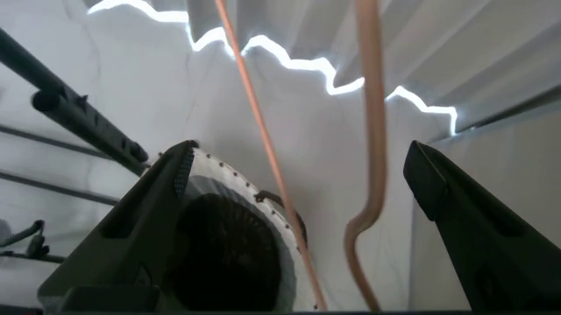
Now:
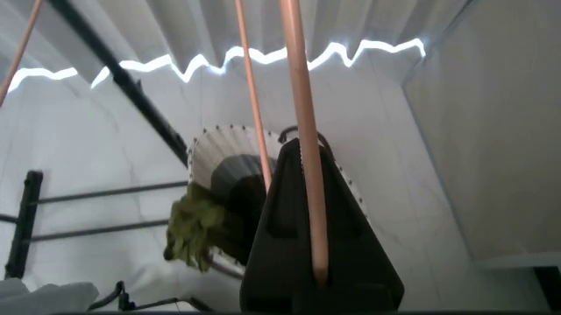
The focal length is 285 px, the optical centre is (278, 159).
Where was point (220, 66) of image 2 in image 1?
[239, 49]
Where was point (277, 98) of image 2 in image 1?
[284, 110]
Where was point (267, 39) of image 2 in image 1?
[300, 44]
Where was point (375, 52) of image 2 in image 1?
[406, 103]
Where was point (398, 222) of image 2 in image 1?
[350, 294]
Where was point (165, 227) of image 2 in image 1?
[109, 205]
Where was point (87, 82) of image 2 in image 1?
[85, 5]
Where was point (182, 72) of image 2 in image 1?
[195, 39]
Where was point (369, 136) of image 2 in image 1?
[361, 192]
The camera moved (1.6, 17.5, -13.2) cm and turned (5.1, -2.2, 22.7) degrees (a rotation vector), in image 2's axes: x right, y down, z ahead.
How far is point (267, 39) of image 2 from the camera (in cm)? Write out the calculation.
Same point in image 1: (300, 44)
Lens distortion: small
Corrected for the turn = (300, 44) rotated by (-5.1, 2.2, -22.7) degrees = (270, 70)
Parallax in y = 70 - 39 = 31 px
Pixels from centre = 70 - 159 = -89 px
Depth = (focal length * move down - pixels from centre * move ahead) / parallax = (285 * 17.5 - (-89) * (-13.2)) / 31 = (4987.5 - 1174.8) / 31 = 3812.7 / 31 = 123.0 cm
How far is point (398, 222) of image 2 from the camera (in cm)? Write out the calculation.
Same point in image 1: (350, 294)
Lens distortion: small
Corrected for the turn = (350, 294) rotated by (-5.1, 2.2, -22.7) degrees = (419, 284)
Parallax in y = 284 - 222 = 62 px
Pixels from centre = 284 - 159 = 125 px
Depth = (focal length * move down - pixels from centre * move ahead) / parallax = (285 * 17.5 - 125 * (-13.2)) / 62 = (4987.5 - (-1650)) / 62 = 6637.5 / 62 = 107.1 cm
